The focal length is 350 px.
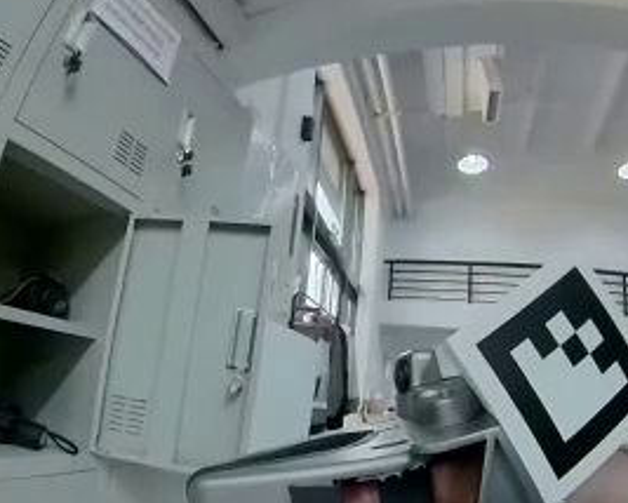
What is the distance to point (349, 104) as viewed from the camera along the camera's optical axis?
5338mm

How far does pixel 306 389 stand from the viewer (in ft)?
3.641

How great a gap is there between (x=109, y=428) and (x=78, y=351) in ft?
0.559

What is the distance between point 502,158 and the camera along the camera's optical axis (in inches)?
272.43

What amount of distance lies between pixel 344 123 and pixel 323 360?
4.210 metres

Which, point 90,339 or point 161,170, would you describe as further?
point 161,170

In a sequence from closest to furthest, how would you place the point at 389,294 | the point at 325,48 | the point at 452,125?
the point at 325,48, the point at 452,125, the point at 389,294

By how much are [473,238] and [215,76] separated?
678.3cm

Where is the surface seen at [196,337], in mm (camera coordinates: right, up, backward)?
(-180, -129, -516)

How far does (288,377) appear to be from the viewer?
97.4 cm

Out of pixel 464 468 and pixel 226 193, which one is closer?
pixel 464 468

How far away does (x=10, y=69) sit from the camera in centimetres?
37.5

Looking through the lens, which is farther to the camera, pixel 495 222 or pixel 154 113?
pixel 495 222

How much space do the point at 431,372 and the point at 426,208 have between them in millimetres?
7556

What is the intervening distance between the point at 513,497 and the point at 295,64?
2075mm

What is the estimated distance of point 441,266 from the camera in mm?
6957

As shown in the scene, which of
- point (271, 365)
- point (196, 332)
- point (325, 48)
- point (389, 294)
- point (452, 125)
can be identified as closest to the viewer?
point (196, 332)

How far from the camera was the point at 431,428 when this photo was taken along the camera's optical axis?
12.1 centimetres

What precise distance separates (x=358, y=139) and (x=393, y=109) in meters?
0.716

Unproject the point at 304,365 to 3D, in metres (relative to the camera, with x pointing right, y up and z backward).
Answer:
(-0.022, -0.357, -1.093)

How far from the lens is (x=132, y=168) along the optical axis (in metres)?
0.591

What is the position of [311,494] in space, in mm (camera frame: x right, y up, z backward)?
(3, -84, -107)

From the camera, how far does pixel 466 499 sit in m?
0.108
